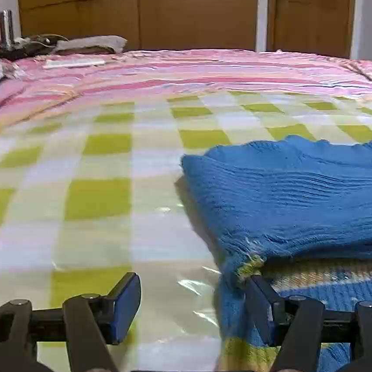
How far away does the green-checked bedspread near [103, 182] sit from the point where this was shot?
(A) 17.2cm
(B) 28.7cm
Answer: B
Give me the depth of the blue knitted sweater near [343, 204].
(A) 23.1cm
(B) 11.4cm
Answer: A
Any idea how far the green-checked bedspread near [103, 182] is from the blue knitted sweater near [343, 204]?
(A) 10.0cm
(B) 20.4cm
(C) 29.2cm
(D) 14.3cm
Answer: B
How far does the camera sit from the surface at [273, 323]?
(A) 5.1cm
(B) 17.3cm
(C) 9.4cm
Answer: C
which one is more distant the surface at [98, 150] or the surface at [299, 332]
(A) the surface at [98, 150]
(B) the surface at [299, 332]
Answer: A
